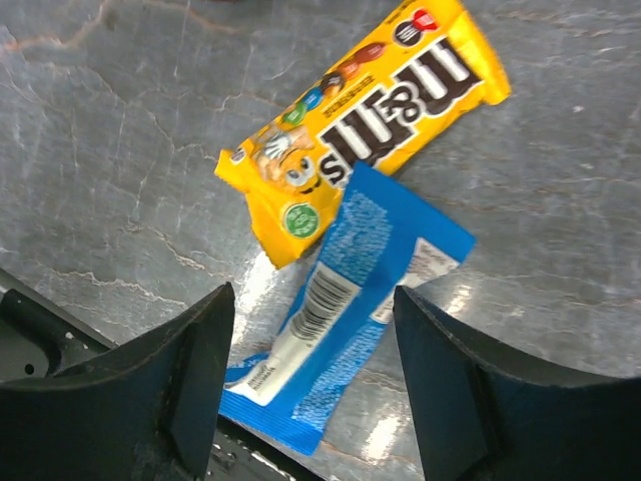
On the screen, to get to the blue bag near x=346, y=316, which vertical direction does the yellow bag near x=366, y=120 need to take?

down

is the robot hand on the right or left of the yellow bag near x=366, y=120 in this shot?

left

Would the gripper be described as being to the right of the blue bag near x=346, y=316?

nope

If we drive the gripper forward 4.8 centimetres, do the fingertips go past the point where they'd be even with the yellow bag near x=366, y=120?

nope

